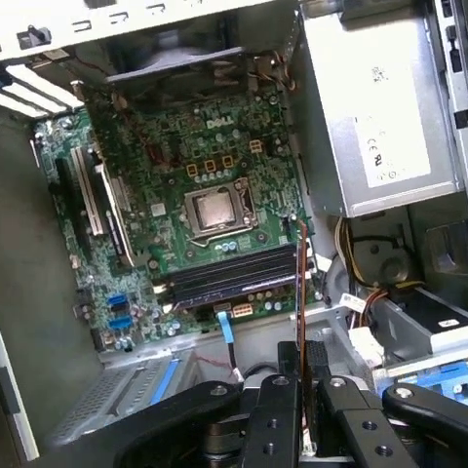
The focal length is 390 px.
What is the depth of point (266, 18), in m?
0.252
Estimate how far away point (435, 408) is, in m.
0.099
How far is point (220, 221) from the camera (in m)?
0.389
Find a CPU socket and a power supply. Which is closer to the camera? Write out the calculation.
CPU socket: pixel (215, 209), depth ≈ 38.8 cm
Power supply: pixel (381, 128), depth ≈ 25.0 cm
Compare the depths: 25.0 < 38.8
Answer: power supply
